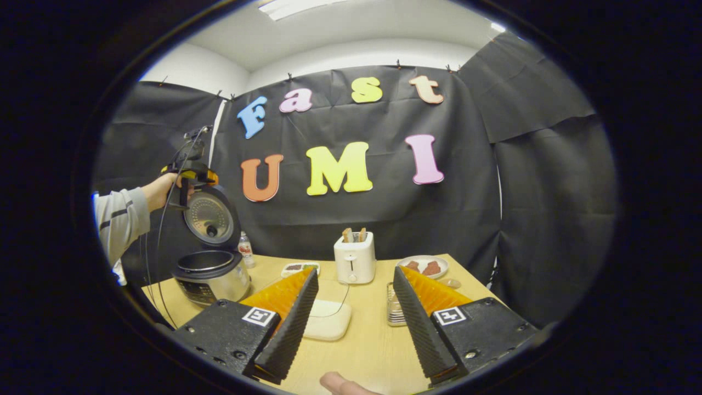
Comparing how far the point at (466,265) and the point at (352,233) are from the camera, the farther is the point at (466,265).
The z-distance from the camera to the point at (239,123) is 38.6 inches.
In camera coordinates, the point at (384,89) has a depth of 35.9 inches.
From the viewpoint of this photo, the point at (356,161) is 36.7 inches away.
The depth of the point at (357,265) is 21.0 inches.
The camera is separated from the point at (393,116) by 35.6 inches.
